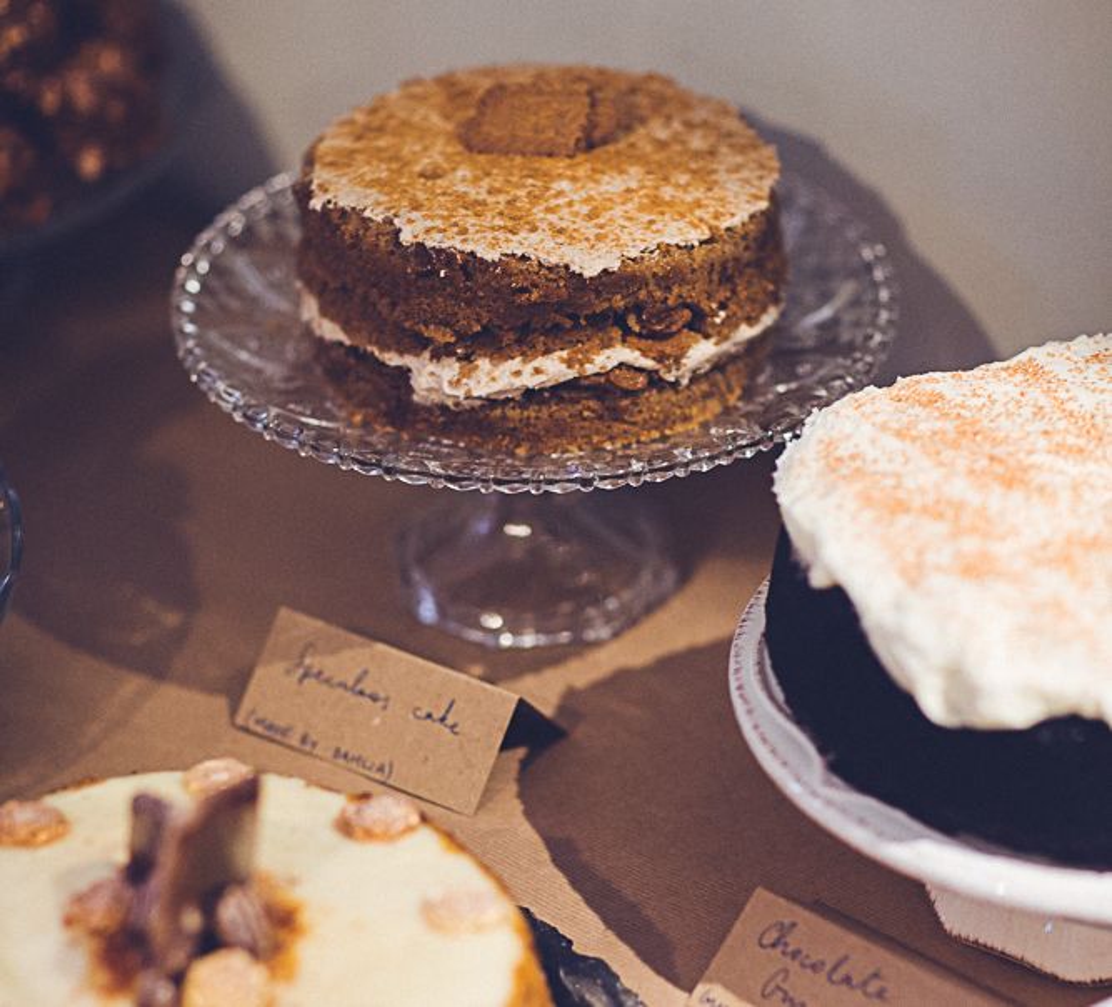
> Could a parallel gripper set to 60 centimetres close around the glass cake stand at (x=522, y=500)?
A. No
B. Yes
B.
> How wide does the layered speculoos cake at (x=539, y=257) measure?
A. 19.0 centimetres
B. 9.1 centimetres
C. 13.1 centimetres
A.
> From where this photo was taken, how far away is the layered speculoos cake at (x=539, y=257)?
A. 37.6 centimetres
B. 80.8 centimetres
B.
